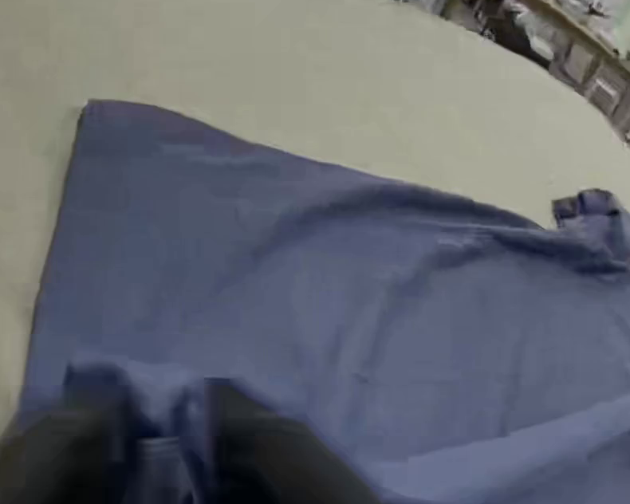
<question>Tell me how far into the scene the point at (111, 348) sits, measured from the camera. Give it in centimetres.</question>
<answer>approx. 16.9 centimetres</answer>
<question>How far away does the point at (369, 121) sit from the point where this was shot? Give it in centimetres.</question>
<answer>approx. 41.4 centimetres</answer>
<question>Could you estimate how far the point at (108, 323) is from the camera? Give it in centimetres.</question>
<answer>approx. 17.4 centimetres</answer>
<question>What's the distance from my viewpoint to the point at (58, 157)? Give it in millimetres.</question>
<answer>approx. 211 millimetres</answer>
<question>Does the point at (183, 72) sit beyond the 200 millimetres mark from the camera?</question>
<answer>yes</answer>
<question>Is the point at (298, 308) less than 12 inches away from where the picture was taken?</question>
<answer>yes</answer>
